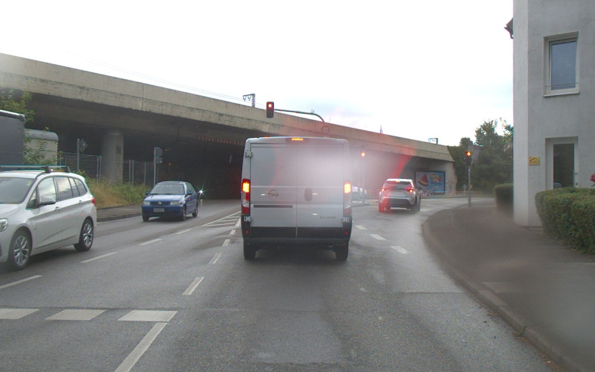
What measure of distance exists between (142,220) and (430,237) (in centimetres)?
1140

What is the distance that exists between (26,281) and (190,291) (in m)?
2.55

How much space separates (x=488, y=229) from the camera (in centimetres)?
1654

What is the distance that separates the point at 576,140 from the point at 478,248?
21.1 feet

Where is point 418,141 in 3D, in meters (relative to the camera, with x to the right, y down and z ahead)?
(13.92, -4.92, 69.53)

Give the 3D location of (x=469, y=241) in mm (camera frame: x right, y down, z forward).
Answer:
(3927, 1195, 13786)

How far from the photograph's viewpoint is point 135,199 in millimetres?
32232

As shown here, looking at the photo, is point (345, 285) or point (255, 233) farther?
point (255, 233)

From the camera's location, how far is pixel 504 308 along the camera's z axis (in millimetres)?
6902

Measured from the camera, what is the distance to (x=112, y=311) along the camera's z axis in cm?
671

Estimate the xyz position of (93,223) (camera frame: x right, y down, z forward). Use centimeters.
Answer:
(-438, 76, 1286)

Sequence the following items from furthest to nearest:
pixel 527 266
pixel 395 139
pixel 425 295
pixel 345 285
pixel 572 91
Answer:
pixel 395 139
pixel 572 91
pixel 527 266
pixel 345 285
pixel 425 295

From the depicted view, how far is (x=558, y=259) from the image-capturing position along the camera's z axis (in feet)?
34.4

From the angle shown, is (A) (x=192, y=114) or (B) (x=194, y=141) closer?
(A) (x=192, y=114)

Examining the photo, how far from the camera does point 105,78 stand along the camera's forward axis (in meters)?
37.6

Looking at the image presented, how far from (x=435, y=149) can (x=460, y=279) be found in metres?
65.6

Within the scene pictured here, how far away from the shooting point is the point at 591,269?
30.0ft

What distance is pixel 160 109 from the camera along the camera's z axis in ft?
134

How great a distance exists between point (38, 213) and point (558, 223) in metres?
10.8

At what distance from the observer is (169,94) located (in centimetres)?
4150

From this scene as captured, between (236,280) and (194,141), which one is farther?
(194,141)

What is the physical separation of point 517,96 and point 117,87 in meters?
26.5

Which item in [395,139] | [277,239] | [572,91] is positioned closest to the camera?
[277,239]
